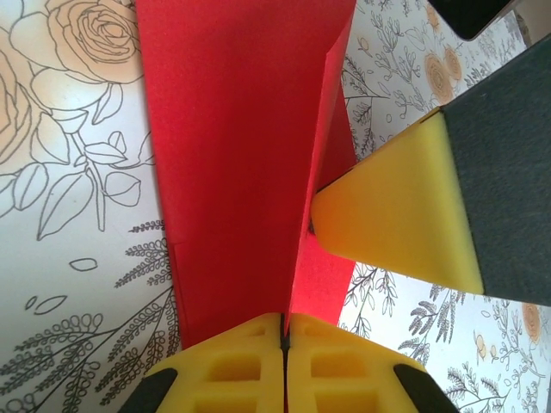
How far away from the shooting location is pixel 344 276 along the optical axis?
131 mm

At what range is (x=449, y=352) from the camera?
17.5 cm

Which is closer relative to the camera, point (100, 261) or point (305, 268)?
point (100, 261)

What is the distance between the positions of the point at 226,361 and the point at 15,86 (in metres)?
0.08

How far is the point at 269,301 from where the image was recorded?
0.10 meters

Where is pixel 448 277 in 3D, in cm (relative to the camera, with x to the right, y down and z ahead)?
(3.3, 1.3, 6.4)

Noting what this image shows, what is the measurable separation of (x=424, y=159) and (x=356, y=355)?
0.136 feet

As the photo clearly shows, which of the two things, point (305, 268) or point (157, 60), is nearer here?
point (157, 60)

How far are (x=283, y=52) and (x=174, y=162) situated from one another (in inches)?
2.50

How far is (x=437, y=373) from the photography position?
16.4 centimetres

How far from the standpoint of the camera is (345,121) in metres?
0.15

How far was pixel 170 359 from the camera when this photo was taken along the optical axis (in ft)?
0.22

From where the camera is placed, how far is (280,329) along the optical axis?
3.11 inches

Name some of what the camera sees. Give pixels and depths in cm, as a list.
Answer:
- red paper (233, 146): 10.7 cm

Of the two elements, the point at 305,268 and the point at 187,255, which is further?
the point at 305,268

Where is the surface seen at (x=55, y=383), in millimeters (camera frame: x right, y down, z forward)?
(-47, 37, 70)

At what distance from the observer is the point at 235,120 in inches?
4.29

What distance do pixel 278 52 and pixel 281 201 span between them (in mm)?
57
